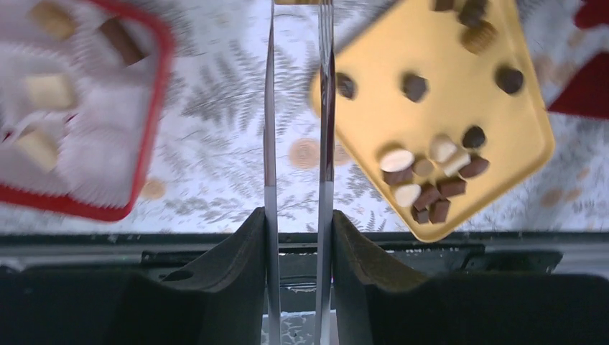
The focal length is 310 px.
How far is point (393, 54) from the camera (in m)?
0.316
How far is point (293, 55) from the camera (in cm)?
30.0
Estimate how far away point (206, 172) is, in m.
0.342
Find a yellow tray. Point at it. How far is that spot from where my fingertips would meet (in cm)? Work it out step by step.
Where the fingertips would meet: pixel (301, 215), depth ≈ 14.9 cm
Yellow tray: pixel (408, 42), depth ≈ 31.3 cm
Ahead = object depth − fingertip depth = 31.3 − 14.9 = 16.4 cm
Right of the fingertips ≈ 10.7 cm
Down from the fingertips ≈ -15.5 cm
Straight-line distance = √(ahead² + right² + down²) = √(16.4² + 10.7² + (-15.5)²) = 25.0 cm
